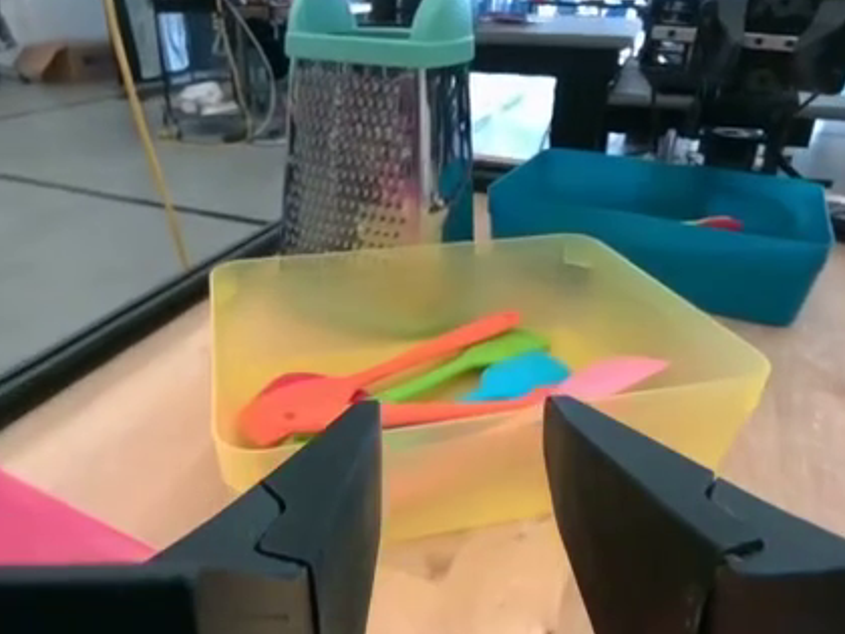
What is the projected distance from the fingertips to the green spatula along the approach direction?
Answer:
296 mm
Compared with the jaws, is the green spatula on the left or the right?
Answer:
Right
